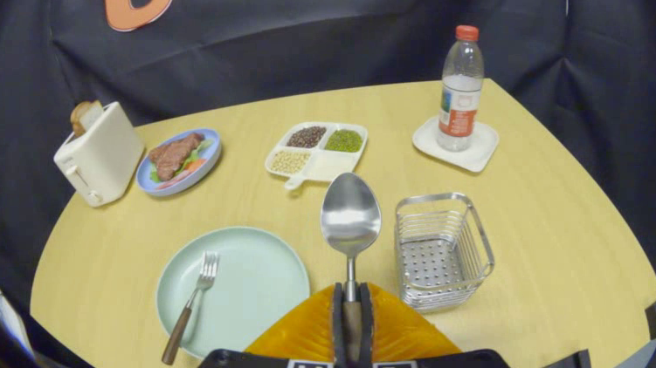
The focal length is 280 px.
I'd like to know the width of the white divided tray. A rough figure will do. 179 mm
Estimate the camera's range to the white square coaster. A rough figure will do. 447 mm
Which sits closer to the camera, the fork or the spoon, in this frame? The spoon
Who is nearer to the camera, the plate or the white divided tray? The plate
